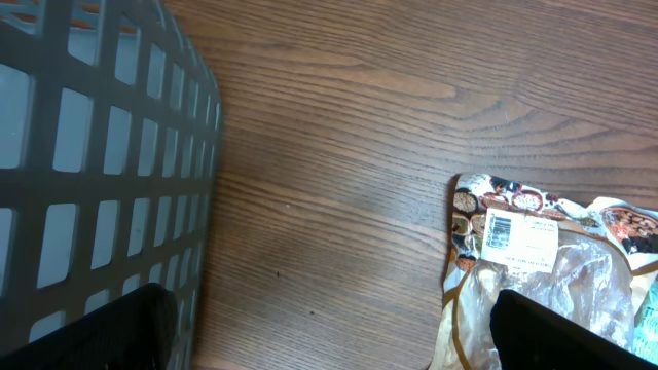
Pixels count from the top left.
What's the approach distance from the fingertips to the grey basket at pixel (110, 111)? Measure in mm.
54 mm
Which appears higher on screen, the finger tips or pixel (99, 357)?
the finger tips
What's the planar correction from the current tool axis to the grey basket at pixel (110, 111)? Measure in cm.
8.3 cm left; 4.2 cm up
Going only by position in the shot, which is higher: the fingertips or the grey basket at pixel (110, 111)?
the grey basket at pixel (110, 111)
